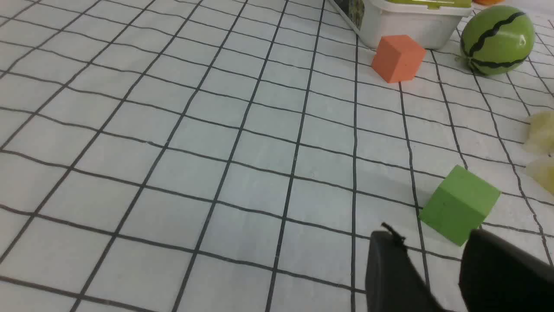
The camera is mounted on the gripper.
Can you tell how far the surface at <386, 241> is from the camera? The surface at <386, 241> sits about 10.4 cm away.
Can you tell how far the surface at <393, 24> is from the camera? The surface at <393, 24> sits about 44.0 cm away.
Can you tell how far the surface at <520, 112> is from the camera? The surface at <520, 112> sits about 43.1 cm away.
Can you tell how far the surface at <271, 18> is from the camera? The surface at <271, 18> sits about 49.0 cm away.
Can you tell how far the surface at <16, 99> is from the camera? The surface at <16, 99> sits about 29.8 cm away.
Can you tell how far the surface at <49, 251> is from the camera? The surface at <49, 251> sits about 21.5 cm away.
